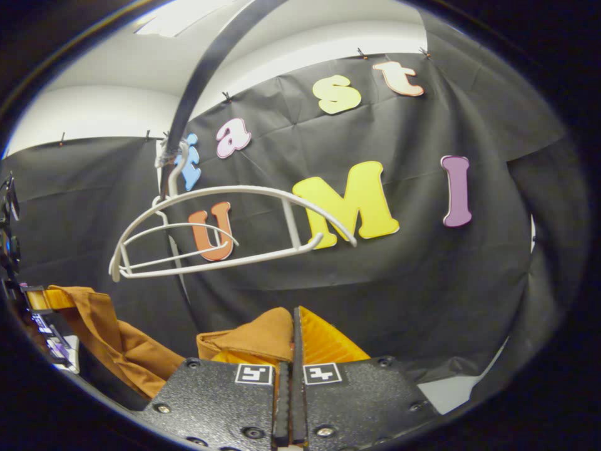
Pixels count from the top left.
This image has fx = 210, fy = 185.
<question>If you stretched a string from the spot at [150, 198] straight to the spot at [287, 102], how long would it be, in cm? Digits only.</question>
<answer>88.9</answer>
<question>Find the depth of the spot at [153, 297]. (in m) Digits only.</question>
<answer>0.745</answer>
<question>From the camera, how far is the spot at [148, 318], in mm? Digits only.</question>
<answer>724</answer>
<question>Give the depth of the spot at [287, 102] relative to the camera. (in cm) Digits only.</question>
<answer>80.3</answer>
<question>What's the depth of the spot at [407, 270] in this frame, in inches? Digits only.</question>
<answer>25.9</answer>
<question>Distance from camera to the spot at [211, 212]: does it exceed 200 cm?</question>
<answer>No.</answer>
